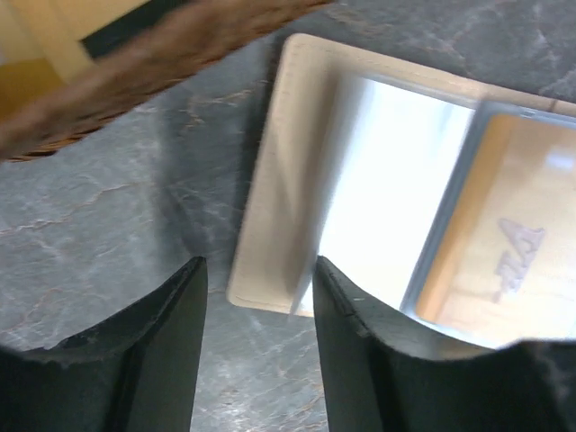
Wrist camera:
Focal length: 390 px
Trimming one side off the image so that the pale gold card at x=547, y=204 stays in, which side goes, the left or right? left
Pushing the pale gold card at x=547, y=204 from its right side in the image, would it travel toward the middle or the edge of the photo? the middle
